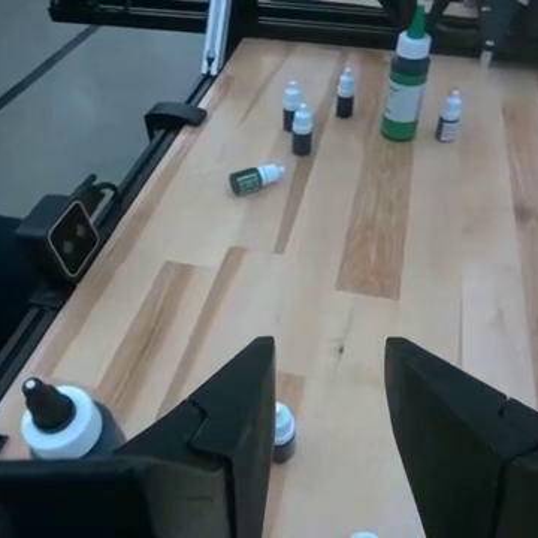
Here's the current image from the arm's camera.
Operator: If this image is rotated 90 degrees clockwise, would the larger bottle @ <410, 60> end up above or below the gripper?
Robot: below
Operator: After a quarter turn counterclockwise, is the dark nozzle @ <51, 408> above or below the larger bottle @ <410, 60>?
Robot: below
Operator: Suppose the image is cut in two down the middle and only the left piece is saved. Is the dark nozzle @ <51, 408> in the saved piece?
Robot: yes
